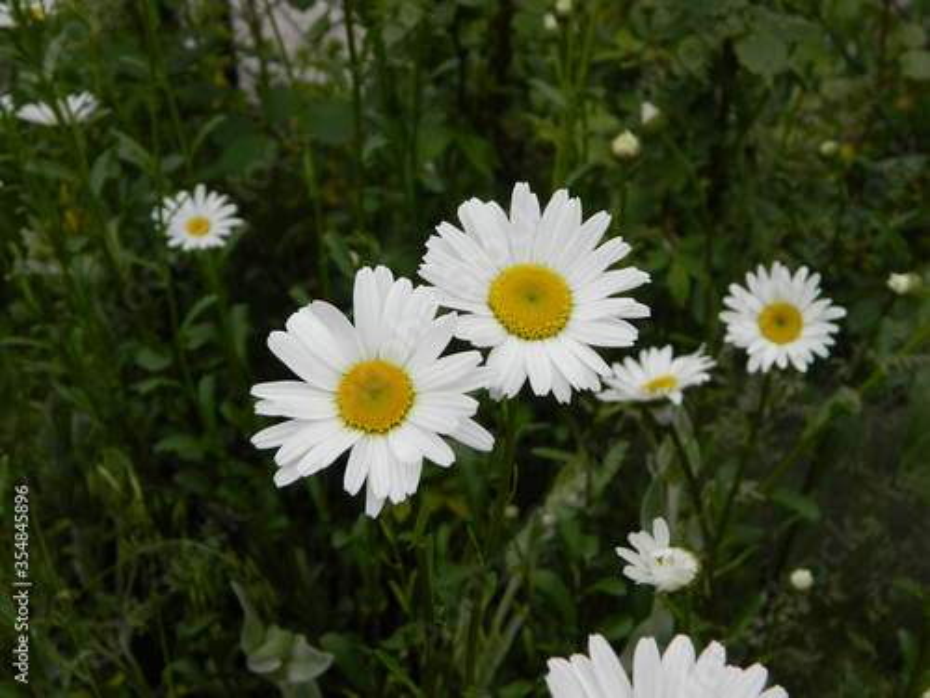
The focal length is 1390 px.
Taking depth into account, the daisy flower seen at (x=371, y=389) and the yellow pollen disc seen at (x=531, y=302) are 4 centimeters apart.
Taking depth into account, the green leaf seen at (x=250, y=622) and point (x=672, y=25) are 25 centimeters apart.
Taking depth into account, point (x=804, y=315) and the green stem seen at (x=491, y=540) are 15 centimeters apart.
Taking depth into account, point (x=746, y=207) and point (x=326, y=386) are 25 centimeters apart.
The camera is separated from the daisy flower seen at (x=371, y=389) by 28 centimeters.
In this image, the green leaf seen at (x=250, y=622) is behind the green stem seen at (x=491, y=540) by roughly 10 centimeters.
